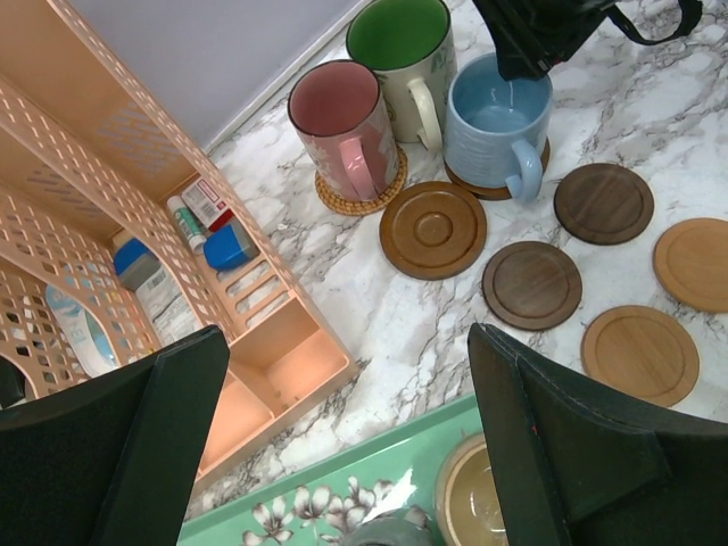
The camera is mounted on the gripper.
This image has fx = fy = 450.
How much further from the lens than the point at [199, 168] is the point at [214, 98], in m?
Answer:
0.171m.
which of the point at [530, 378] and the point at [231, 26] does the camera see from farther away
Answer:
The point at [231, 26].
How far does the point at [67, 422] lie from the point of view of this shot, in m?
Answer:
0.072m.
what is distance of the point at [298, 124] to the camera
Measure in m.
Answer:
0.400m.
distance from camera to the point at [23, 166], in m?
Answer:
0.417m.
